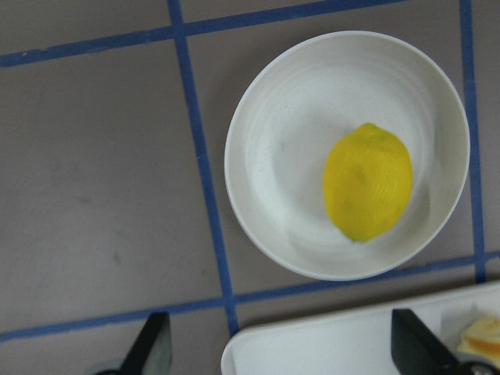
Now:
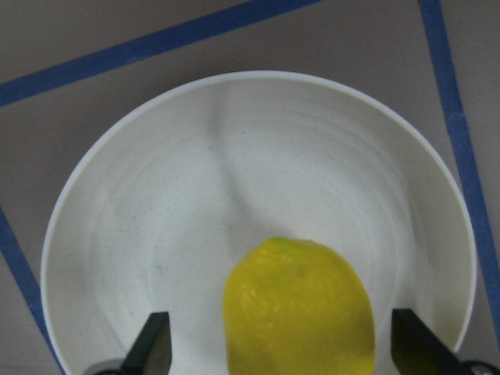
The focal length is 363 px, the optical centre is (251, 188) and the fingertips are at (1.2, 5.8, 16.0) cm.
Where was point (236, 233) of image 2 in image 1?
[331, 130]
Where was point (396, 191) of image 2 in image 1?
[429, 118]
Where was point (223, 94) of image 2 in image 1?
[346, 43]
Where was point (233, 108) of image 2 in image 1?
[347, 52]
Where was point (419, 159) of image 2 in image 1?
[446, 98]
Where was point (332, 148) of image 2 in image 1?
[397, 87]
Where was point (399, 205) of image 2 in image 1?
[429, 128]
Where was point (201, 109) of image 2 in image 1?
[330, 50]
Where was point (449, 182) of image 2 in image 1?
[462, 113]
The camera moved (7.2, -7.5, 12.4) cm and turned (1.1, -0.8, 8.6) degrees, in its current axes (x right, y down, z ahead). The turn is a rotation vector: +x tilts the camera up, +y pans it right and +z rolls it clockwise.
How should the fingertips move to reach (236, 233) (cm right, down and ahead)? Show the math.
In image 1: (331, 130)
Lens distortion: small
Without the rotation = (331, 130) rotated by (-1.1, 0.8, -8.6) degrees = (327, 125)
Shift in y = 125 - 233 = -108 px
Pixels from centre = 125 - 188 = -63 px
Depth = (focal length * move down - pixels from centre * move ahead) / shift = (363 * (-7.5) - (-63) * 12.4) / (-108) = (-2722.5 - (-781.2)) / (-108) = -1941.3 / (-108) = 18.0 cm
Right of the camera = (x - centre x) * depth / focal length = (236 - 251) * 18.0 / 363 = -0.7 cm
Down from the camera = (y - centre y) * depth / focal length = (233 - 188) * 18.0 / 363 = 2.2 cm
Offset = (right, down, depth) - fingertips = (-0.7, 2.2, 18.0) - (1.2, 5.8, 16.0) = (-1.9, -3.6, 2.0) cm
If I closed now, would that point be between the fingertips? no
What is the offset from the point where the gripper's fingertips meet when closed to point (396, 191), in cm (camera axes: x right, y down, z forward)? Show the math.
In image 1: (429, 118)
Lens distortion: small
Without the rotation = (429, 118) rotated by (-1.1, 0.8, -8.6) degrees = (423, 98)
Shift in y = 98 - 191 = -93 px
Pixels from centre = 98 - 188 = -90 px
Depth = (focal length * move down - pixels from centre * move ahead) / shift = (363 * (-7.5) - (-90) * 12.4) / (-93) = (-2722.5 - (-1116)) / (-93) = -1606.5 / (-93) = 17.3 cm
Right of the camera = (x - centre x) * depth / focal length = (396 - 251) * 17.3 / 363 = 6.9 cm
Down from the camera = (y - centre y) * depth / focal length = (191 - 188) * 17.3 / 363 = 0.1 cm
Offset = (right, down, depth) - fingertips = (6.9, 0.1, 17.3) - (1.2, 5.8, 16.0) = (5.7, -5.7, 1.3) cm
If I closed now, would that point be between the fingertips? no
